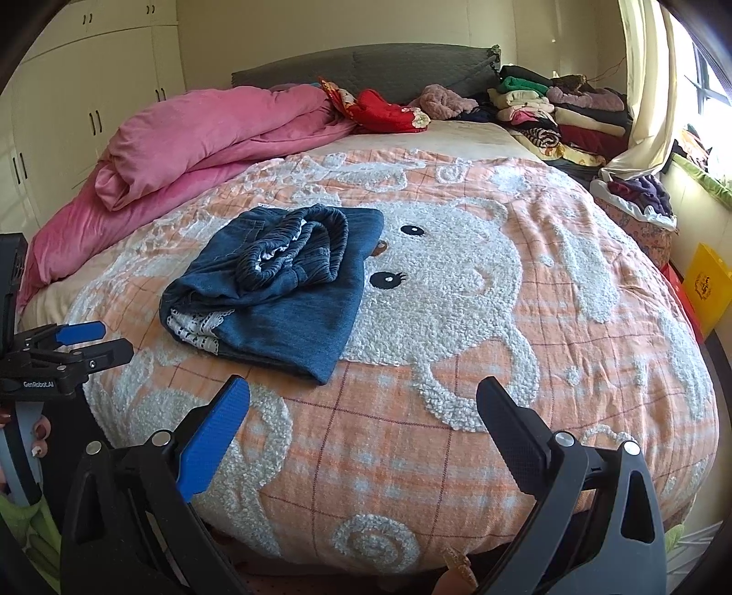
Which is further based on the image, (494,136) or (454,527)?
(494,136)

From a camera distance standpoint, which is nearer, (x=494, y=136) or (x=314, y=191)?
(x=314, y=191)

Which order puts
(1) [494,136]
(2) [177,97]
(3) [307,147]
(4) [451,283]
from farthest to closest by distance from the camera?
(1) [494,136] > (3) [307,147] > (2) [177,97] > (4) [451,283]

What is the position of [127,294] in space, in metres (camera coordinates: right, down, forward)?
(-0.335, -0.010, 0.296)

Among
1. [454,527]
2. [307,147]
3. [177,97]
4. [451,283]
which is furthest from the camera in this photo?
[307,147]

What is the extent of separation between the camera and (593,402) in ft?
0.494

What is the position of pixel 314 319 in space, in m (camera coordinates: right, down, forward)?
(-0.037, 0.014, 0.217)

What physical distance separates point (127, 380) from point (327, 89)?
1327mm

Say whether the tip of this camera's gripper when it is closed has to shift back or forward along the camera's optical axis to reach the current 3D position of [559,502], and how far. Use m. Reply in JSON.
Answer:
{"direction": "back", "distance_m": 0.090}

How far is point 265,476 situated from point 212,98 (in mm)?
772

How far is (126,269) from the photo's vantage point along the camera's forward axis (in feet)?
1.176

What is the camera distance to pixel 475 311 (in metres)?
0.228

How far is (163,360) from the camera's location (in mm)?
224

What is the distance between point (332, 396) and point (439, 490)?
3.89 inches

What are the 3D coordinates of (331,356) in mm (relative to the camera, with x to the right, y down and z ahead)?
(-22, 39, 196)

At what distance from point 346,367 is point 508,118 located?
1.719m

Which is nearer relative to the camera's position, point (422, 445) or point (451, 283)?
point (422, 445)

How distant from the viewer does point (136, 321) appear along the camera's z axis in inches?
10.28

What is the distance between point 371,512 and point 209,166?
0.808 metres

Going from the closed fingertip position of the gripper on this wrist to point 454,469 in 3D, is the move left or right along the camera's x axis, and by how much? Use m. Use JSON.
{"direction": "right", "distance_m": 0.057}

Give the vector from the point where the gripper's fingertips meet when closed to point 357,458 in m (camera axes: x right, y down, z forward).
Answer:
(-0.004, 0.065, 0.031)

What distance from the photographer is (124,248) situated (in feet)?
1.449

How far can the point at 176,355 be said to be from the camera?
227 millimetres

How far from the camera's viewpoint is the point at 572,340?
19.3 centimetres

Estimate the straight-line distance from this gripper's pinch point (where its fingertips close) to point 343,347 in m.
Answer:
0.079

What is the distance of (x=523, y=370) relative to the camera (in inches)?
7.21

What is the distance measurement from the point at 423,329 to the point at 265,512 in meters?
0.189
